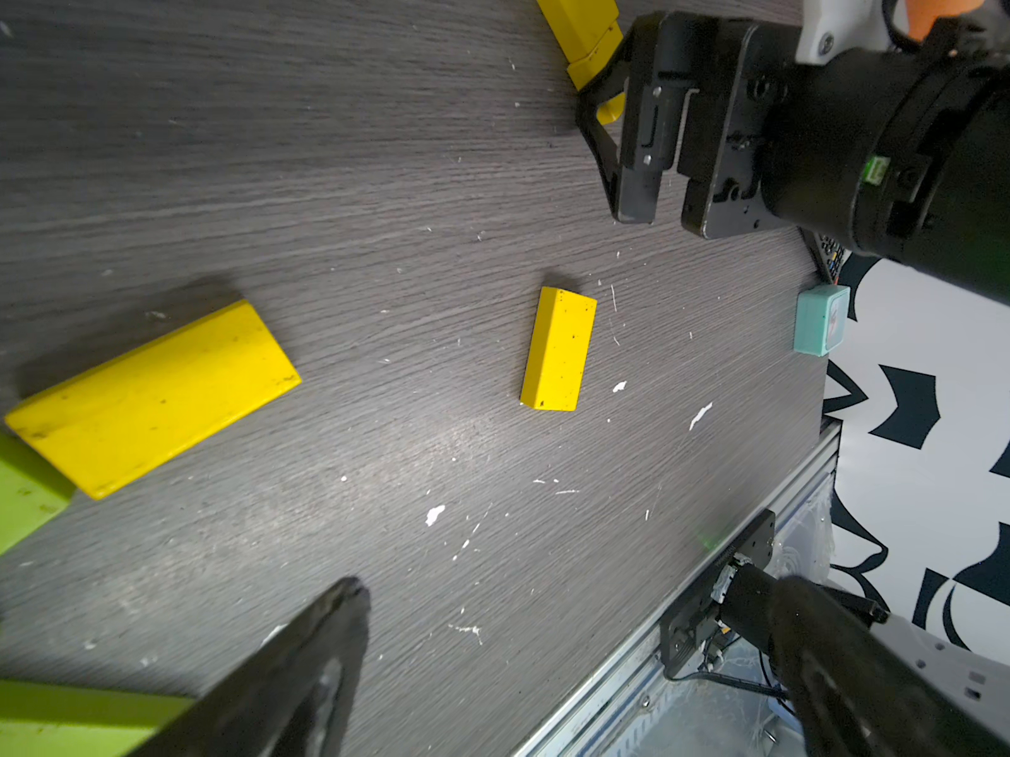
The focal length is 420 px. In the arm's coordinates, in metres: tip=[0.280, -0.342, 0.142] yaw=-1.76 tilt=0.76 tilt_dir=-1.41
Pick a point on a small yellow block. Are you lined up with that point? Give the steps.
Small yellow block: pixel (566, 308)
Where the gripper would land if it went straight down: (376, 437)
Gap right in the picture ≈ 0.098 m
Gap up in the picture ≈ 0.047 m
Picture right, in the arm's axes = (cos(yaw), sin(yaw)) = (cos(-1.76), sin(-1.76)) = (-0.188, -0.982)
Picture up, in the arm's axes = (-sin(yaw), cos(yaw)) = (0.982, -0.188)
Move = gap right * picture right + gap up * picture up = 0.098 * (-0.188, -0.982) + 0.047 * (0.982, -0.188) = (0.028, -0.105) m
Goal = tip + move = (0.280, -0.342) + (0.028, -0.105) = (0.308, -0.447) m
Length of the move = sqrt(0.028^2 + (-0.105)^2) = 0.109 m
Lined up (within 0.02 m)? 0.109 >= 0.02, so no
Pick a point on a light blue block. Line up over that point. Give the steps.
Light blue block: pixel (823, 303)
Where the gripper would land if it went straight down: (376, 437)
Gap right in the picture ≈ 0.426 m
Gap up in the picture ≈ 0.029 m
Picture right, in the arm's axes = (cos(yaw), sin(yaw)) = (cos(-1.76), sin(-1.76)) = (-0.188, -0.982)
Picture up, in the arm's axes = (-sin(yaw), cos(yaw)) = (0.982, -0.188)
Move = gap right * picture right + gap up * picture up = 0.426 * (-0.188, -0.982) + 0.029 * (0.982, -0.188) = (-0.052, -0.424) m
Goal = tip + move = (0.280, -0.342) + (-0.052, -0.424) = (0.228, -0.766) m
Length of the move = sqrt((-0.052)^2 + (-0.424)^2) = 0.427 m
Lined up before moving (within 0.02 m)? 0.427 >= 0.02, so no
